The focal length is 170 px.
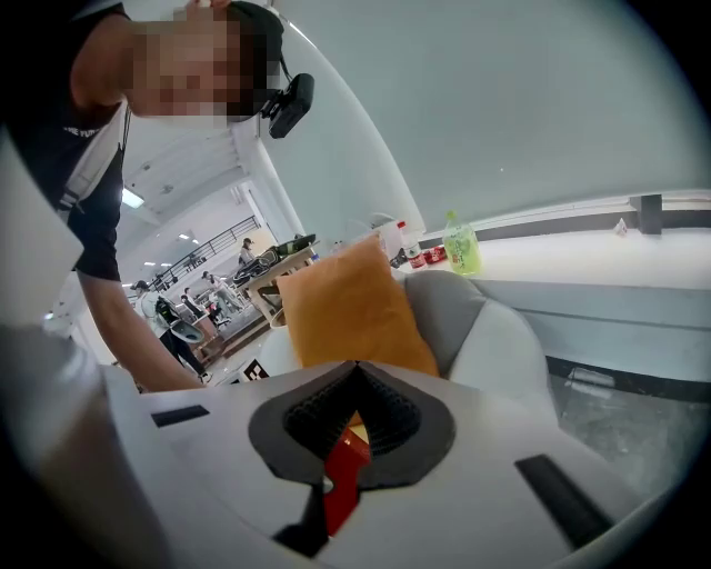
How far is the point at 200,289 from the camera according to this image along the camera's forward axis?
545.9 centimetres

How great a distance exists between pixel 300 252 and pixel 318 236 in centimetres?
77.0

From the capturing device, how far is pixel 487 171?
0.41 m

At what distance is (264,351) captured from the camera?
1.789 feet

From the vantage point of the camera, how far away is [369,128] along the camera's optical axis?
657 mm

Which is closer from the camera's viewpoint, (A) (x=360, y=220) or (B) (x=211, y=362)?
(A) (x=360, y=220)

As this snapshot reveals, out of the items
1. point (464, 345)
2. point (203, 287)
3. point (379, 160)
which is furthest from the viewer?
point (203, 287)

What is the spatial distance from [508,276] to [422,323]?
263 mm

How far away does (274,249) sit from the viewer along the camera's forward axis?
133.6cm

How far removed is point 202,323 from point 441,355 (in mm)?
3365

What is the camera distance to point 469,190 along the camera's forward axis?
1.617 ft

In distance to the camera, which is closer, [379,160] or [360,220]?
[379,160]

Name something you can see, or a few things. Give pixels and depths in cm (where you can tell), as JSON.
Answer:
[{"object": "green bottle", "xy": [460, 245], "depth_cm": 44.0}, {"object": "red book", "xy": [343, 482]}]

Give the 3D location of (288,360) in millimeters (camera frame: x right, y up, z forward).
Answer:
(-221, -263, 489)

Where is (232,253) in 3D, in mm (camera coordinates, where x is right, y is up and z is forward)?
(-5370, 1085, 6278)

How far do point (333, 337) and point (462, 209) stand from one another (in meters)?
0.64

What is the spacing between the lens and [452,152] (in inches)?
17.89

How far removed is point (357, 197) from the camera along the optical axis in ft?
3.49
